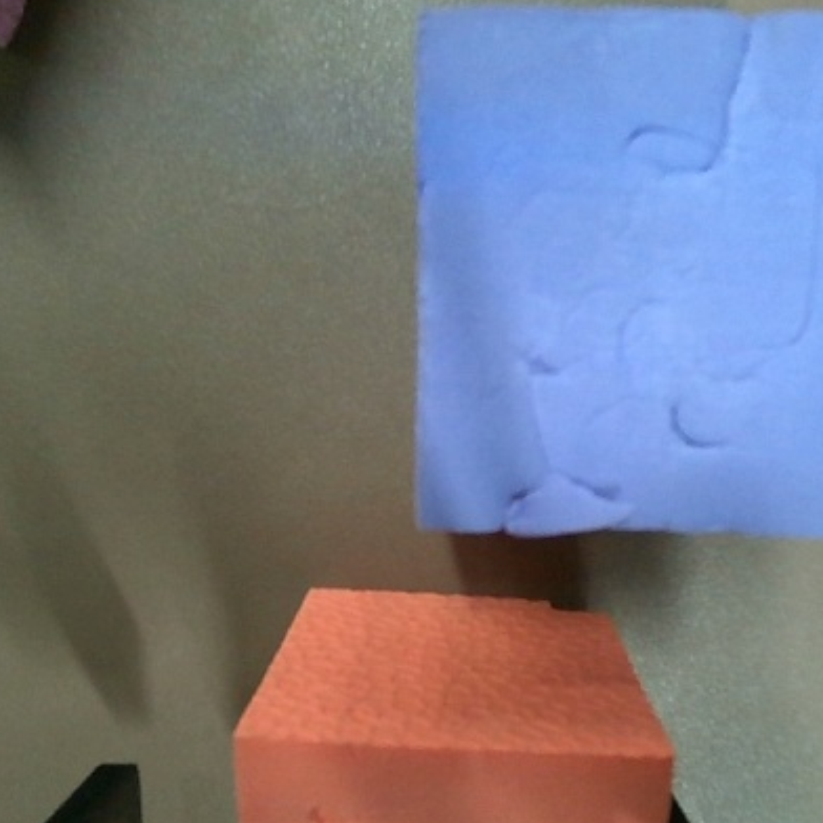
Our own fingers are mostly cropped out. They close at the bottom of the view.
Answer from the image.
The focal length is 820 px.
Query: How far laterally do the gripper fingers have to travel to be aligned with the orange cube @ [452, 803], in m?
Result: Right: 0.013 meters.
